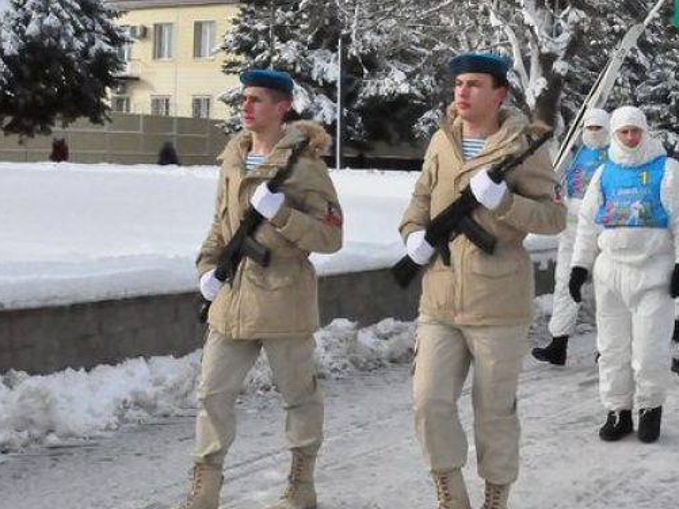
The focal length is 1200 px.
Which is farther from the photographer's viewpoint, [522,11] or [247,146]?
[522,11]

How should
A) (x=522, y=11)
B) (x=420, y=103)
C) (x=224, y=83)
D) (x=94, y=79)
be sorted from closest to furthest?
1. (x=522, y=11)
2. (x=94, y=79)
3. (x=420, y=103)
4. (x=224, y=83)

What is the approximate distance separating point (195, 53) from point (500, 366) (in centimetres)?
4964

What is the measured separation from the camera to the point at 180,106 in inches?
2113

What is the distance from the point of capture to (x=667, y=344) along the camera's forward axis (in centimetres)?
647

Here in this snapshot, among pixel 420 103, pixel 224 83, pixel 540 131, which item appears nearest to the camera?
pixel 540 131

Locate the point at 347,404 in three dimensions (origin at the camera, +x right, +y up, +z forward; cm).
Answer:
(5, -95, 762)

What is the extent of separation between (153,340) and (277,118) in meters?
2.98

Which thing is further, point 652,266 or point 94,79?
point 94,79

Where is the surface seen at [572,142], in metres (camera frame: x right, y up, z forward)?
(2.43, 1.17, 12.35)

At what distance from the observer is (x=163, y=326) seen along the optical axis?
303 inches

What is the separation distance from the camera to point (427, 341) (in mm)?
4700

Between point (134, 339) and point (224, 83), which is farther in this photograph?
point (224, 83)

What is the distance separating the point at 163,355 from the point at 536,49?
1059 centimetres

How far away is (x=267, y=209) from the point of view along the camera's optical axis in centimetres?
465

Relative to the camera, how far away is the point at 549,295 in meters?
12.3

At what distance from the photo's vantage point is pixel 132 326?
744 centimetres

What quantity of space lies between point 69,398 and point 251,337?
227cm

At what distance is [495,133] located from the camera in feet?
15.3

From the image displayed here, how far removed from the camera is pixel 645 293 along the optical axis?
654 centimetres

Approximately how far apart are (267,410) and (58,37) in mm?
24960

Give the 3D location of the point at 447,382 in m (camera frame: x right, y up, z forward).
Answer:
(0.42, -0.50, 4.65)

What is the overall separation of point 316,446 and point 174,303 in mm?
2951
